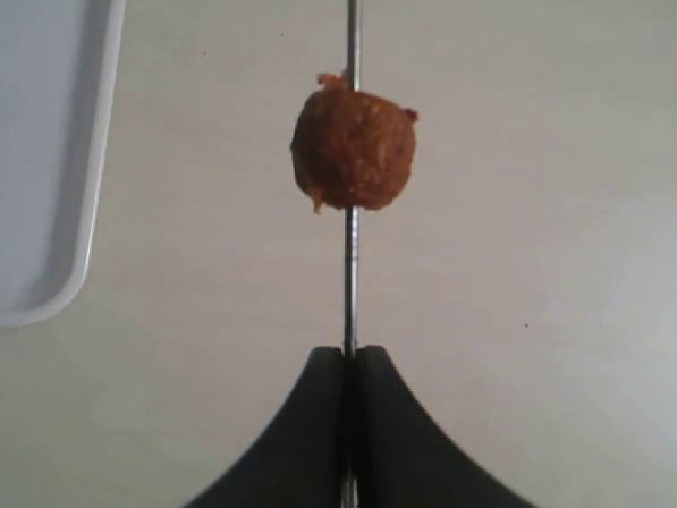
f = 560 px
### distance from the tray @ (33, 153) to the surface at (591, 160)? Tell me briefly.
Just about 27.9 centimeters.

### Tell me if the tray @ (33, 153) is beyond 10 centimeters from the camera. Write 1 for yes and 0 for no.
1

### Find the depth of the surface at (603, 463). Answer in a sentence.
Its depth is about 29.5 centimeters.

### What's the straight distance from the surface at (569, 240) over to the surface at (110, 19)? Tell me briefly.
Somewhere around 25.4 centimeters.

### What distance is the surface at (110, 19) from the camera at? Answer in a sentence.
The surface at (110, 19) sits about 26.4 centimeters away.

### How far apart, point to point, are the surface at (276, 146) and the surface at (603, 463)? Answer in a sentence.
I get 23.4 centimeters.

